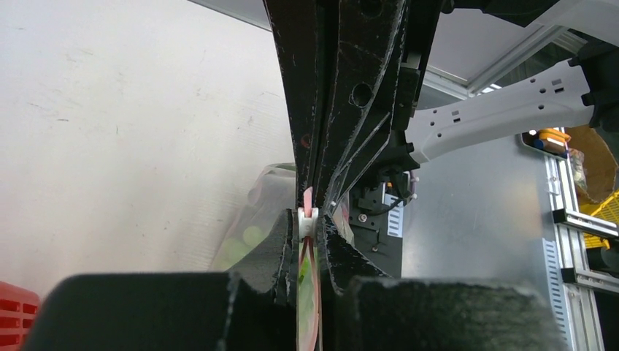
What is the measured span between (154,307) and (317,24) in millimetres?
113

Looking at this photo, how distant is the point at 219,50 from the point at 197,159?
0.695 ft

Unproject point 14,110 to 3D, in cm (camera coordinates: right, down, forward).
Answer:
(-40.6, -9.2, 42.5)

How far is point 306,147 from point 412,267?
0.463 m

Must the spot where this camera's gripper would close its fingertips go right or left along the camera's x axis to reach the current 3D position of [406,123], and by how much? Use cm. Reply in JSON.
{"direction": "right", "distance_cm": 5.4}

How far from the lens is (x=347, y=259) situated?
0.285 feet

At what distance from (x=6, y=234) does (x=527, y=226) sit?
0.867 m

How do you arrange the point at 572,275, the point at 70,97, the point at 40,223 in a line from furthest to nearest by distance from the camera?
the point at 572,275, the point at 70,97, the point at 40,223

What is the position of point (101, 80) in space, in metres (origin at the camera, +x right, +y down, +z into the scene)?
(-0.323, -0.149, 0.476)

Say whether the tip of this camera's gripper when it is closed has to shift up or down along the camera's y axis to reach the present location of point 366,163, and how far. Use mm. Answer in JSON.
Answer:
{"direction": "up", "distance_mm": 27}

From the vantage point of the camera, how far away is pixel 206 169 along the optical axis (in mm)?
481

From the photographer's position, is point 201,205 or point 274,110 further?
point 274,110

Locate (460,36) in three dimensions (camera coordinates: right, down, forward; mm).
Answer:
(298, -287, 636)

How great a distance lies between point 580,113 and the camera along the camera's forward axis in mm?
330

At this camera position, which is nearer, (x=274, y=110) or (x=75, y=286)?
(x=75, y=286)

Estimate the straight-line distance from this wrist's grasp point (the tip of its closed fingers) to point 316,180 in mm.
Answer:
18

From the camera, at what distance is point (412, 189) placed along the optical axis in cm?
58.5

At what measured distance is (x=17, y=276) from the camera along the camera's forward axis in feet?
1.197

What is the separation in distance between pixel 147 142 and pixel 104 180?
0.259 ft

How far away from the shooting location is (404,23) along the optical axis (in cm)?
13.5

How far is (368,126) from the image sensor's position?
0.538 ft

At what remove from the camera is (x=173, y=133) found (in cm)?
48.3

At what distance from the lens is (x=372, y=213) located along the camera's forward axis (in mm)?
540

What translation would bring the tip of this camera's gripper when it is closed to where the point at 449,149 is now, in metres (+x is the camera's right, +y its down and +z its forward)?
(0.183, -0.057, 0.274)

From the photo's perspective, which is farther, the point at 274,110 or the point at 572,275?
the point at 572,275

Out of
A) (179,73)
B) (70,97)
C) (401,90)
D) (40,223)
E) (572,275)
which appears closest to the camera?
(401,90)

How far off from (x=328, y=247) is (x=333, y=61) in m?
0.076
